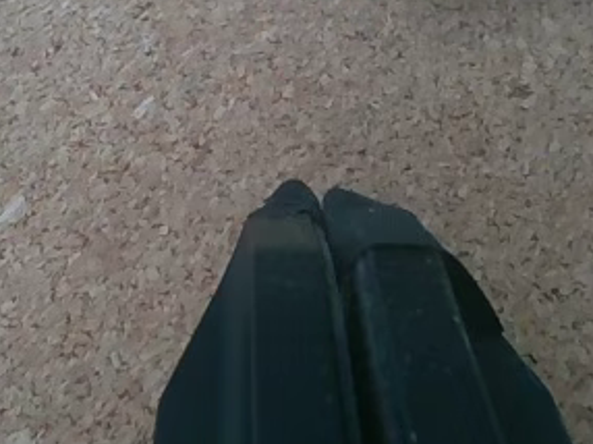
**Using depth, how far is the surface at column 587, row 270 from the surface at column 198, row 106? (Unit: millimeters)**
60 mm

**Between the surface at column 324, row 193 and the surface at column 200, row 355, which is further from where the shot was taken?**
the surface at column 324, row 193

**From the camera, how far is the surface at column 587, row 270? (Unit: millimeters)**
101 mm

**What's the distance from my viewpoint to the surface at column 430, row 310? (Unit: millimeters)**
72 mm

